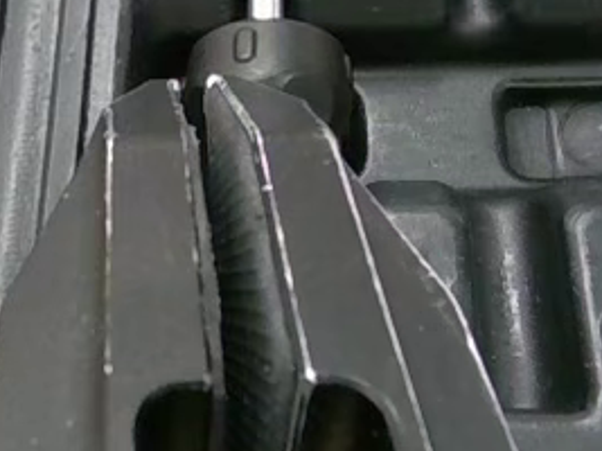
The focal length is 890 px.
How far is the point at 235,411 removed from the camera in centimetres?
7.2

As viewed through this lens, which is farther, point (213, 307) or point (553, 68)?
point (553, 68)

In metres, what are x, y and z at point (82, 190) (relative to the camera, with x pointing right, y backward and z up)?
(-0.020, -0.079, 0.003)

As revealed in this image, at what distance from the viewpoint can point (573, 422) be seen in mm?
97

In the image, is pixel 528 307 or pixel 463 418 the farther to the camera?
pixel 528 307

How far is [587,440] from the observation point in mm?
97

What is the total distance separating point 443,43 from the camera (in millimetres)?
120

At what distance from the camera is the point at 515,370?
0.335 ft

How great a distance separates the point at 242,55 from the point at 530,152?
4.1cm

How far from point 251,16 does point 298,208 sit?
49mm

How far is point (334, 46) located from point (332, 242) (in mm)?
45

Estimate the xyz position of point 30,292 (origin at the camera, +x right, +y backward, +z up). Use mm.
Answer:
(-20, -65, -5)

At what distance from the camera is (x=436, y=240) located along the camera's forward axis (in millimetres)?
102

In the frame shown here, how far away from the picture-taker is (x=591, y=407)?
0.320 feet

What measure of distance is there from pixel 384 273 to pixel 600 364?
39 millimetres

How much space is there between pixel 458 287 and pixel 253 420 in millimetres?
38

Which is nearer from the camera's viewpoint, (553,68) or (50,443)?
(50,443)

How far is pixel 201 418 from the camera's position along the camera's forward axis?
0.06 metres

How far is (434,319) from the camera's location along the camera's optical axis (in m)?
0.07

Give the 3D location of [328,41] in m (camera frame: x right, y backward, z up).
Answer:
(0.003, -0.107, 0.022)
